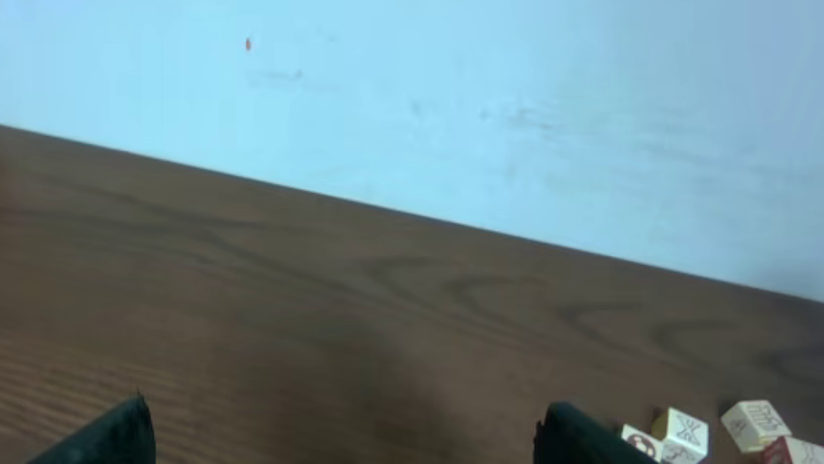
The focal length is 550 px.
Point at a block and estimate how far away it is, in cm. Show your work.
Location: (754, 422)
Opposite edges: (734, 438), (775, 411)
Size in the image = sqrt((775 - 734)^2 + (438 - 411)^2) = 49 px
Actual size ≈ 3.9 cm
Distance = focal length * actual size / size in the image = 550 * 3.9 / 49 = 43.8 cm
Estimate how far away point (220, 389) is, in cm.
44.9
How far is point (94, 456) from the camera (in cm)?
7.5
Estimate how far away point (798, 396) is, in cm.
49.8
